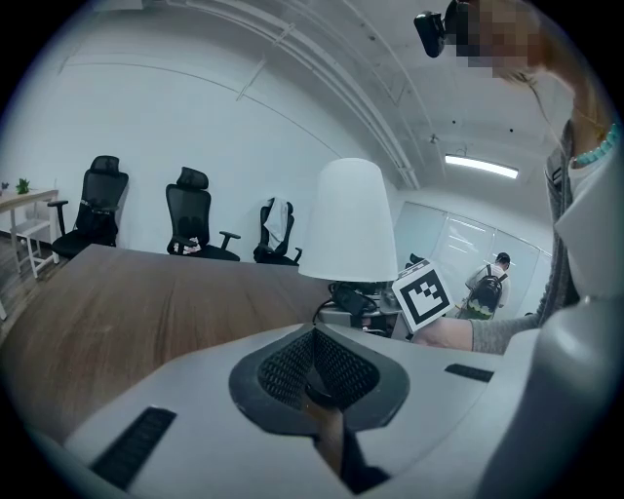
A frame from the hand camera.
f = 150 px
1. how far away is the spot at column 331, row 277 from the spot at column 406, row 337
Report lengths in centimetres. Round it.
Approx. 12 cm.
2. The spot at column 338, row 308 to the spot at column 180, row 289, how far? Report lengths in centimetres. Round it.
Approx. 42 cm.
3. the depth at the spot at column 406, row 337? Report lengths in centimetres. Round it.
Approx. 15 cm.
4. How far does the spot at column 180, row 289 lie from the point of view of this shot? Report lengths in centimetres. Round it.
Approx. 33 cm.
5. In this image, is the spot at column 209, row 139 over 60 cm away from the camera? Yes or no?
Yes.
6. Based on this photo, what's the distance between the spot at column 221, row 278 and the spot at column 186, row 287? Report lengths in centimetres. Round it.
Approx. 13 cm.
7. Estimate how far from the lens the spot at column 331, row 277 is. Report lengths in centimetres. Round it.
Approx. 17 cm.
